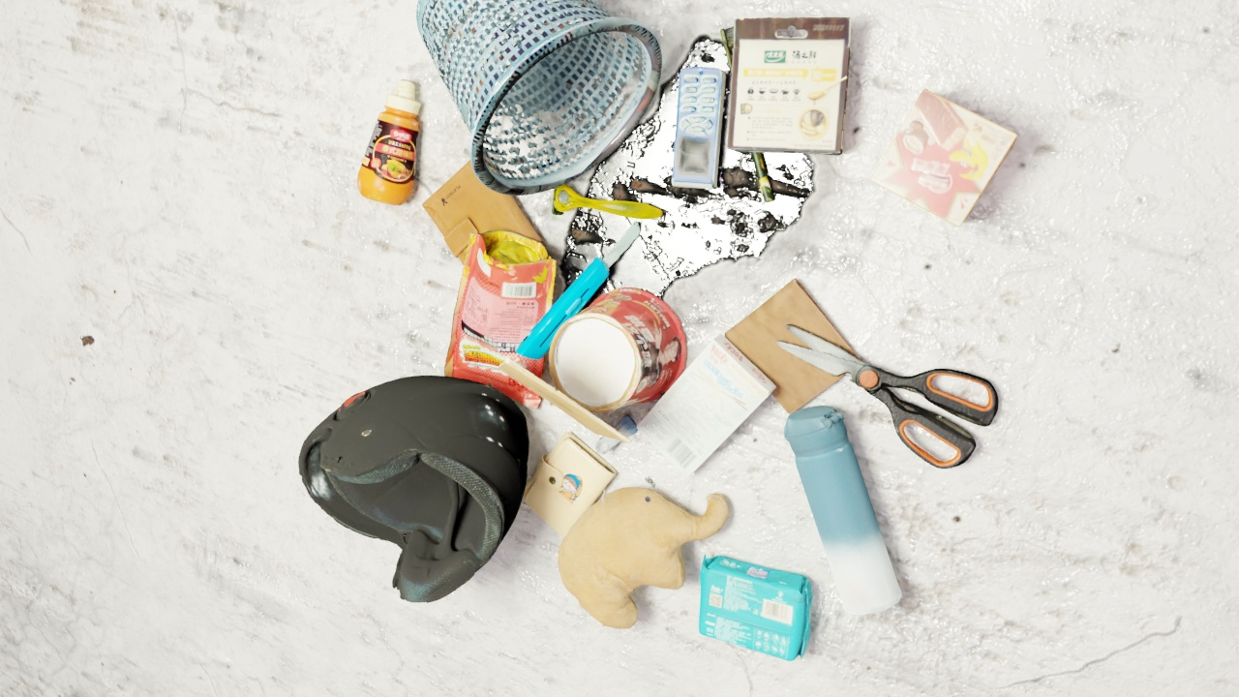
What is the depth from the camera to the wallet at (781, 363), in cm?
95.4
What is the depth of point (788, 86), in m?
0.856
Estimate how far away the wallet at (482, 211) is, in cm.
107.0
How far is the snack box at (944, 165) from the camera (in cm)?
83.2
